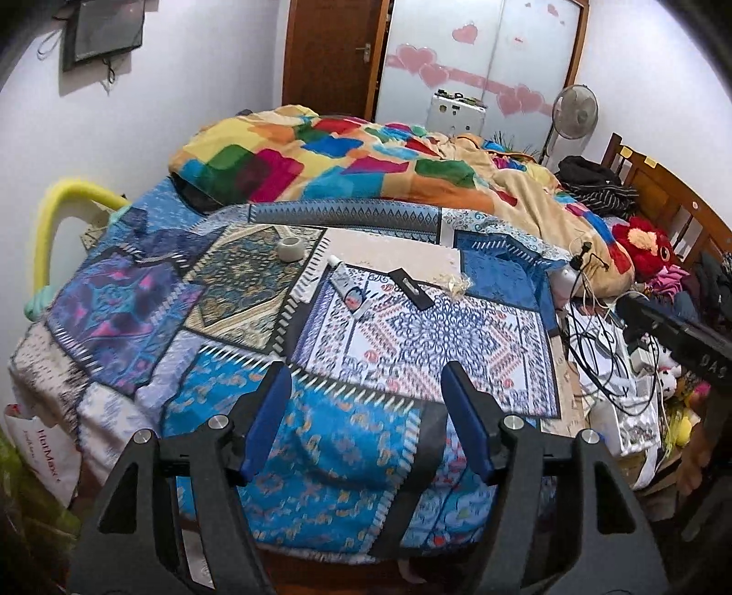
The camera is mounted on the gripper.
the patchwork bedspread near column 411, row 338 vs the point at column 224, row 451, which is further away The patchwork bedspread near column 411, row 338
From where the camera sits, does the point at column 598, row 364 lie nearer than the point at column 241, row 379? No
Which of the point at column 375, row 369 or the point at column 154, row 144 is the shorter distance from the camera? The point at column 375, row 369
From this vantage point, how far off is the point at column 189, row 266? 0.35 metres
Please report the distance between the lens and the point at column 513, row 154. 1.05 metres
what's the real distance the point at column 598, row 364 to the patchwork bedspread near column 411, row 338 0.43 metres
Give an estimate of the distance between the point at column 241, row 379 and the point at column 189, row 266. 0.21 metres
